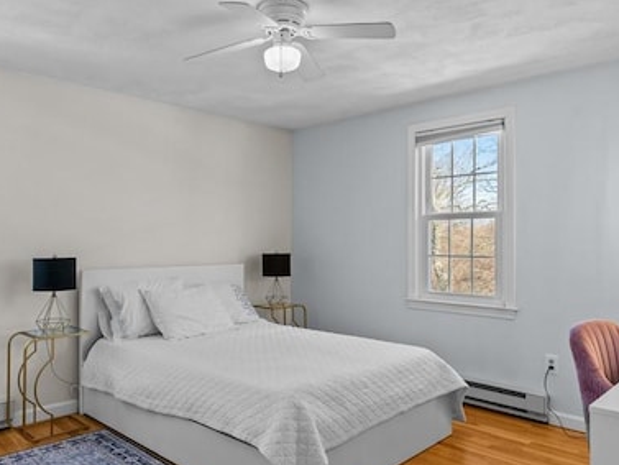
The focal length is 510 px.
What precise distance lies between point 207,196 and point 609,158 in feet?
10.5

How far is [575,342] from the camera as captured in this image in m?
2.41

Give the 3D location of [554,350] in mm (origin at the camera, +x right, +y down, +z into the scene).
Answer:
(1762, 864, 3843)

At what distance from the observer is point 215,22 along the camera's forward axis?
2.82 m

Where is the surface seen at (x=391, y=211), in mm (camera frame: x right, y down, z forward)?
(738, -189, 4783)

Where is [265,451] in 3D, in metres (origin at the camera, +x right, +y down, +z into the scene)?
(-0.21, 1.01, 2.31)

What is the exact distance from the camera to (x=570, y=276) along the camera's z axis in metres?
3.80

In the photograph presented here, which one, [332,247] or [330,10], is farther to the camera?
[332,247]

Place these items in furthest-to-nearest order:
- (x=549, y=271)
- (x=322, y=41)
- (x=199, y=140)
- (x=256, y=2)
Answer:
(x=199, y=140) > (x=549, y=271) > (x=322, y=41) > (x=256, y=2)

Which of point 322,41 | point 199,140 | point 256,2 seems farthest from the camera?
point 199,140

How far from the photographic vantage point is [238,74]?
3738 millimetres

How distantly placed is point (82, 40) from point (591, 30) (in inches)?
117

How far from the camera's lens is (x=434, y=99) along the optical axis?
4488mm

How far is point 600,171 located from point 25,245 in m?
4.06

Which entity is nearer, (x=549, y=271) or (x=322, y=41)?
(x=322, y=41)

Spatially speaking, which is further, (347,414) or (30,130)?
(30,130)

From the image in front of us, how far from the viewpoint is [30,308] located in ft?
11.7

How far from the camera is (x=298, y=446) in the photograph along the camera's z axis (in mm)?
2333

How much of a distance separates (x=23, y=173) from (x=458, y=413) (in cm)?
349

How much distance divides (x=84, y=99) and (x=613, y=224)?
3.93 metres

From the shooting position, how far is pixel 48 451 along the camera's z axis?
3025mm

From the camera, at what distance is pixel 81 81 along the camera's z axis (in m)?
3.80

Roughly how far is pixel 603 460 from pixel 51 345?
343cm
